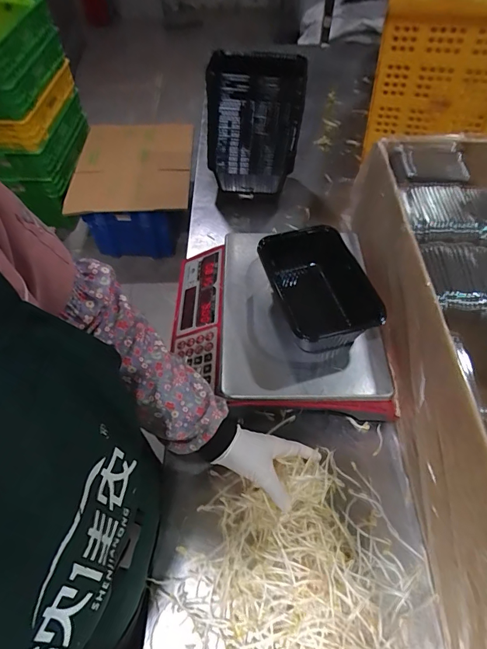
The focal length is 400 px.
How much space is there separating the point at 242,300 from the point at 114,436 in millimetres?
304

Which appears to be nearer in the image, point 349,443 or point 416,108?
point 349,443

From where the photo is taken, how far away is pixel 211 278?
2.191ft

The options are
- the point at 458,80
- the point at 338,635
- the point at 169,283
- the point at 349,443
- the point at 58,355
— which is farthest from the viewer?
the point at 169,283

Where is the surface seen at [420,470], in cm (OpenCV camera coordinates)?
(21.5, 17.6, 48.0)

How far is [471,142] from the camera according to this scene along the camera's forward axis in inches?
26.32

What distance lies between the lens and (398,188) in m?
0.587

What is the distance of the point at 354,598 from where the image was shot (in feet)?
1.458

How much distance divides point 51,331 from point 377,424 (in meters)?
0.475

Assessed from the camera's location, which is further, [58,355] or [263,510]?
[263,510]

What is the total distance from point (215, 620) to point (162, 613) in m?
0.061

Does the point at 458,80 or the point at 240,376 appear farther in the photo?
the point at 458,80

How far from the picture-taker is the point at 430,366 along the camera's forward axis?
46.5 centimetres

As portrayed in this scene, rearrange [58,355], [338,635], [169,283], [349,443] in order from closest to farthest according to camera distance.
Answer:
[58,355]
[338,635]
[349,443]
[169,283]

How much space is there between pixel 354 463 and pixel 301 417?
9.6 cm

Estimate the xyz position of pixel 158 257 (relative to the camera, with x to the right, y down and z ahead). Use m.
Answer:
(-0.412, -0.327, 1.924)

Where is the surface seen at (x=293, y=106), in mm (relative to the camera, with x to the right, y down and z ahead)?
(91, -395, 719)

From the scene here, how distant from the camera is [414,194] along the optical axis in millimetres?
580

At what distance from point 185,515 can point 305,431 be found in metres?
0.198

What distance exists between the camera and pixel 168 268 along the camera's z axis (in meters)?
1.876

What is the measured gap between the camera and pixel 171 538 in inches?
19.61

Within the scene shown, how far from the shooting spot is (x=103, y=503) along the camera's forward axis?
30.4 centimetres

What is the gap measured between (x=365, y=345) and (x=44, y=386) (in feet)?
1.310
